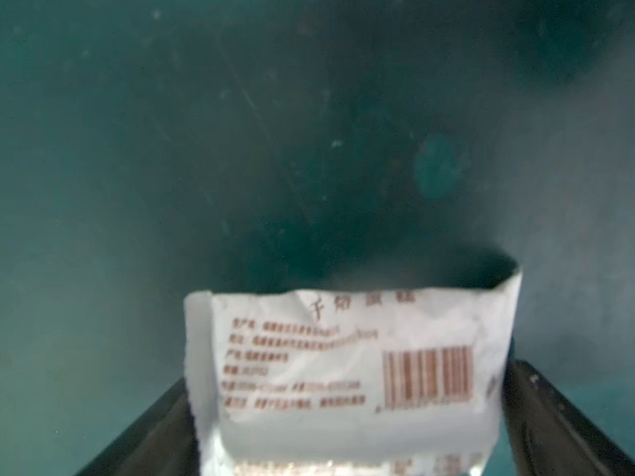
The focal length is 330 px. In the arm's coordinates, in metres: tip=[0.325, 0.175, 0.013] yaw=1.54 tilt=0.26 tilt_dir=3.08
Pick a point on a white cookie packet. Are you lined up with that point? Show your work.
White cookie packet: pixel (349, 370)
Where the gripper would land: (352, 387)
Gap right in the picture ≈ 0.000 m
Gap up in the picture ≈ 0.014 m
Picture right, in the arm's axes = (cos(yaw), sin(yaw)) = (cos(1.54), sin(1.54)) = (0.031, 1.000)
Picture up, in the arm's axes = (-sin(yaw), cos(yaw)) = (-1.000, 0.031)
Move = gap right · picture right + gap up · picture up = 0.000 · (0.031, 1.000) + 0.014 · (-1.000, 0.031) = (-0.014, 0.000) m
Target = tip + move = (0.325, 0.175) + (-0.014, 0.000) = (0.311, 0.175) m
Length of the move = √((-0.014)² + 0.000²) = 0.014 m
Lined up (within 0.02 m)? 0.014 < 0.02, so yes
